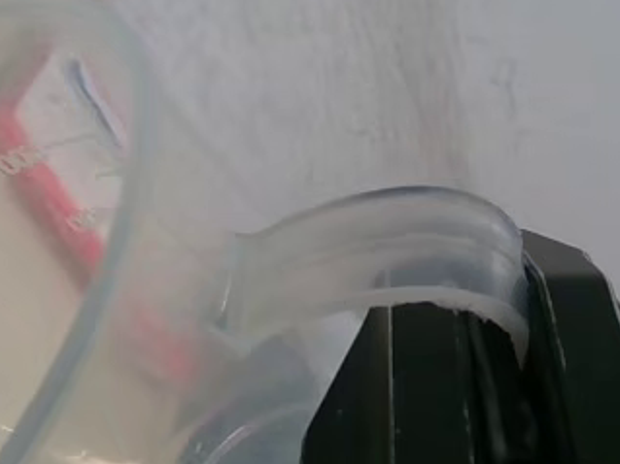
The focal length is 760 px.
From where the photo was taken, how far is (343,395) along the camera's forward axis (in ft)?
0.213

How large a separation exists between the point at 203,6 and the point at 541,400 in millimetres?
634

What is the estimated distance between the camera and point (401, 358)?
6.6 centimetres

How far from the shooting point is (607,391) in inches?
2.39

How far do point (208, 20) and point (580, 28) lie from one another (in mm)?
320

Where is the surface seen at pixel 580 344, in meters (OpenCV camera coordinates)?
(0.023, 0.010, 0.064)

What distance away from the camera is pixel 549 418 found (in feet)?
0.199

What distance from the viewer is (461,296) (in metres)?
0.071

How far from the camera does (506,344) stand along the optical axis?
6.8 cm

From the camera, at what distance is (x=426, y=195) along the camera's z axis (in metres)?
0.079

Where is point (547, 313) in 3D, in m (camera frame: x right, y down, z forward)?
(0.021, 0.007, 0.067)

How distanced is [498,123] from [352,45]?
0.159 m

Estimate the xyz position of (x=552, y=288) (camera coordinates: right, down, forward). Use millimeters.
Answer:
(23, 5, 69)

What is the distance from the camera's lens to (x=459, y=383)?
0.063 m

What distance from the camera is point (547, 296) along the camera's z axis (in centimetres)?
6.8
